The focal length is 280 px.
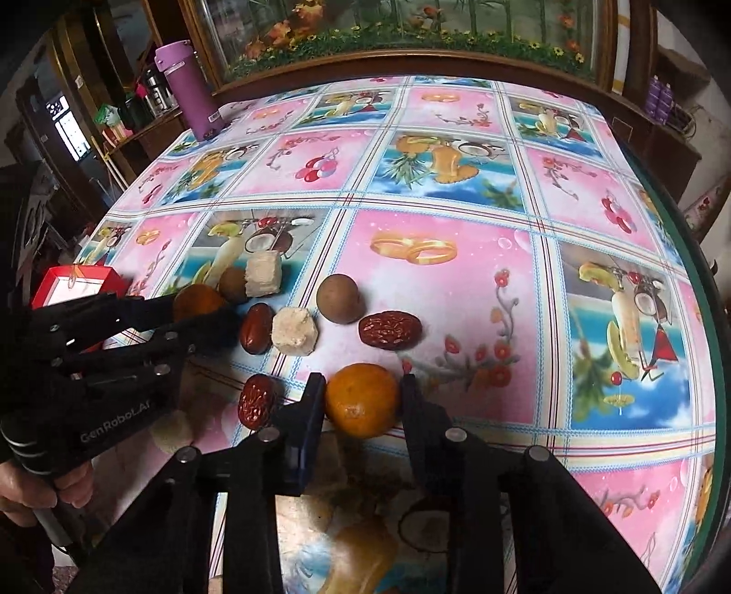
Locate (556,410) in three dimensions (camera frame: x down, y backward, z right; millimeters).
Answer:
(50, -108, 96)

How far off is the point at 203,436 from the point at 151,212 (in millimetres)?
310

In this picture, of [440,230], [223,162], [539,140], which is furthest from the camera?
[223,162]

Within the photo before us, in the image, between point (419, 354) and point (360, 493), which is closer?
point (360, 493)

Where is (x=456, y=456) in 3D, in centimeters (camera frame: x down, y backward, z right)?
(4.2, -6.9, 2.7)

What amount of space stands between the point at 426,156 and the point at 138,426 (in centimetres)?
27.8

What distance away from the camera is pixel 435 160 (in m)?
0.222

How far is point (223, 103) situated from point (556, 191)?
1503 millimetres

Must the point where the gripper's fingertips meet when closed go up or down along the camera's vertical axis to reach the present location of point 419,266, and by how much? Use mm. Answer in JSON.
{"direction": "up", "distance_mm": 62}

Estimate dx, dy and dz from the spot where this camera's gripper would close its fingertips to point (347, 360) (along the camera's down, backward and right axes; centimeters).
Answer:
(-1.1, -1.1, -0.8)

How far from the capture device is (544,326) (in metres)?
0.132

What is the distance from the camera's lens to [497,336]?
134 mm

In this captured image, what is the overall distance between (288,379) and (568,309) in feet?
0.539

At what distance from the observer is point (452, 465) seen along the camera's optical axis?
6.8 centimetres

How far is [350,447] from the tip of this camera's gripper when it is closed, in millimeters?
30

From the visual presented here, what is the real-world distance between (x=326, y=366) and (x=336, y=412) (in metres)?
0.040

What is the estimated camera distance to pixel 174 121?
0.945 metres

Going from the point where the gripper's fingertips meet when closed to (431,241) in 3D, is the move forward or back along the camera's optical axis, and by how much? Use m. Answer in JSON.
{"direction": "forward", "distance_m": 0.043}

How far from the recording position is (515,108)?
0.269 m

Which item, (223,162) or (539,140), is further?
(223,162)

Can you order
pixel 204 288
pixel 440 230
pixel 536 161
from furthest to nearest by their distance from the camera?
pixel 536 161, pixel 440 230, pixel 204 288

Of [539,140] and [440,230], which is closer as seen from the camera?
[440,230]

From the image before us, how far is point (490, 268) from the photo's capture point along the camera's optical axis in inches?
6.12

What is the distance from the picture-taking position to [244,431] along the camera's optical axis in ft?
0.416

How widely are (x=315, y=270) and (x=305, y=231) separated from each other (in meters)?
0.039

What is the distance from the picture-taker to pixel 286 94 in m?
0.414

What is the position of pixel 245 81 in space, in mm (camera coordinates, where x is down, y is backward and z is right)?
(-1048, -896, -537)
